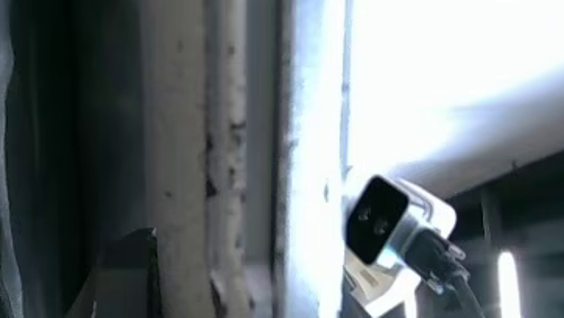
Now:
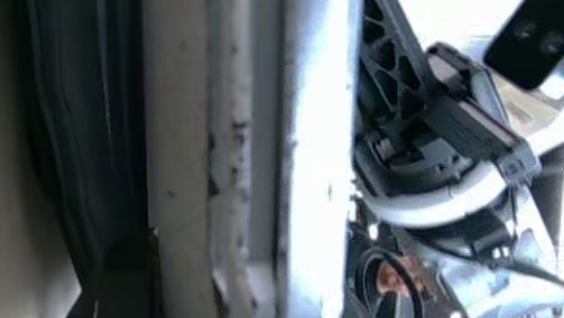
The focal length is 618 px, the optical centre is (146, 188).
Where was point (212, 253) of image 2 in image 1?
on the gripper
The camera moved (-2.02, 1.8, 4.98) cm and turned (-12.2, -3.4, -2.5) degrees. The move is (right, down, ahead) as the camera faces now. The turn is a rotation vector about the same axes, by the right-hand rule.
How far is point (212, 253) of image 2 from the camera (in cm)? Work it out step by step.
Same point in image 1: it moves with the camera, so can't triangulate
Estimated depth ~ 5.7 cm
